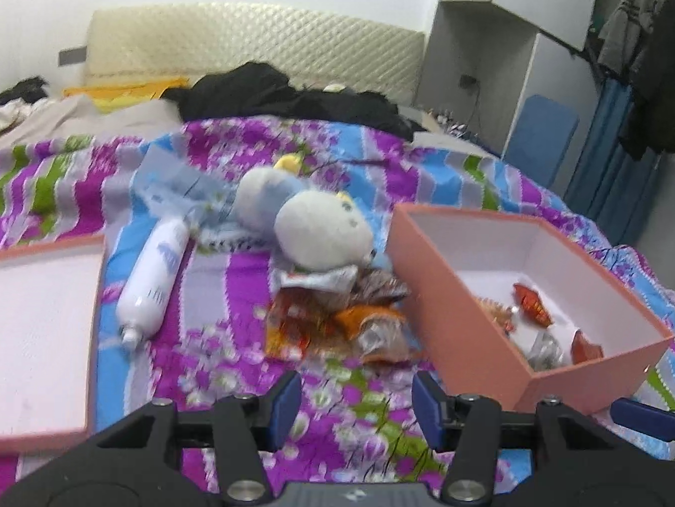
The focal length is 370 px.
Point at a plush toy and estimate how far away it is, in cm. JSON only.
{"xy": [320, 229], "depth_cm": 45.0}
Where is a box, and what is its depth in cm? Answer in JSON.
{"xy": [462, 338], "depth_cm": 36.9}
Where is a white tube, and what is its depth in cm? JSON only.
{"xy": [145, 295], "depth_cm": 36.6}
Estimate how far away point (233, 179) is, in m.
0.609
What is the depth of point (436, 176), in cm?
80.5
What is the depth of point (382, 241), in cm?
63.6
